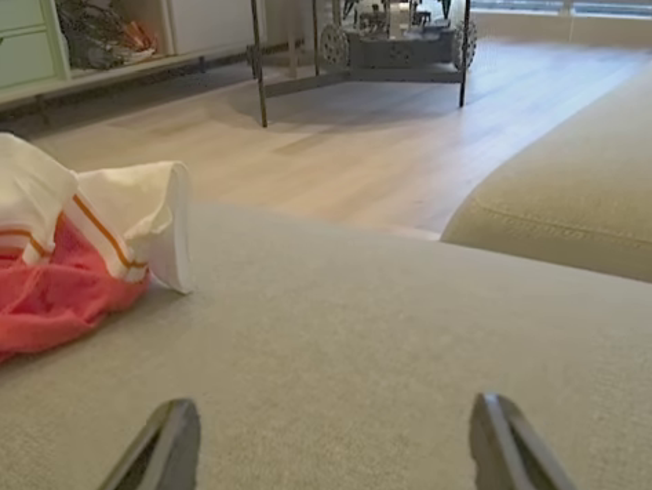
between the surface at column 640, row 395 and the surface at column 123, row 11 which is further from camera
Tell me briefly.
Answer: The surface at column 123, row 11 is further.
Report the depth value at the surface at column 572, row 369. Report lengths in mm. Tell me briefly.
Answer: I'd say 316 mm.
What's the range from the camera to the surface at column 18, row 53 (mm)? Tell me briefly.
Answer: Approximately 2230 mm.
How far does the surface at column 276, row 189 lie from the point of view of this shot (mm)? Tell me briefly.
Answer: Around 1780 mm.
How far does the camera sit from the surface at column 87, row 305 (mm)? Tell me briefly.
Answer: Somewhere near 376 mm.
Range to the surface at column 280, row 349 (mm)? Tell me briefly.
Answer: Depth: 346 mm.
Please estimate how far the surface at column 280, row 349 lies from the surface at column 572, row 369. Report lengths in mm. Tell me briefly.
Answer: My estimate is 143 mm.
